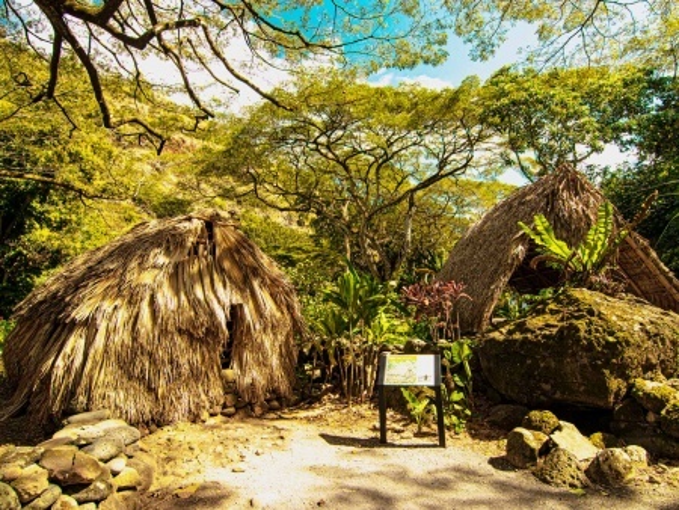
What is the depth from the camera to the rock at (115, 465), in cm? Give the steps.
Edge pixels: (109, 469), (127, 457)
Physical span across the line of sight ≈ 17.0 cm
Span in pixels = √((127 - 109)² + (469 - 457)²) = 22 px
Focal length ≈ 470 px
Depth = focal length × physical span / span in pixels = 470 × 17.0 / 22 = 363.2 cm
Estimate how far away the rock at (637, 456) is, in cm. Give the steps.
Edge pixels: (628, 445), (645, 468)
Physical span across the line of sight ≈ 24.4 cm
Span in pixels = √((645 - 628)² + (468 - 445)²) = 29 px
Depth = focal length × physical span / span in pixels = 470 × 24.4 / 29 = 395.4 cm
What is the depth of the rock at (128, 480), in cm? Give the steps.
Edge pixels: (113, 478), (140, 478)
Physical span across the line of sight ≈ 21.3 cm
Span in pixels = 140 - 113 = 27 px
Depth = focal length × physical span / span in pixels = 470 × 21.3 / 27 = 370.8 cm
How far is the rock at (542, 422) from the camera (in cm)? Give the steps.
Edge pixels: (524, 416), (559, 426)
Physical span across the line of sight ≈ 34.5 cm
Span in pixels = √((559 - 524)² + (426 - 416)²) = 36 px
Depth = focal length × physical span / span in pixels = 470 × 34.5 / 36 = 450.4 cm
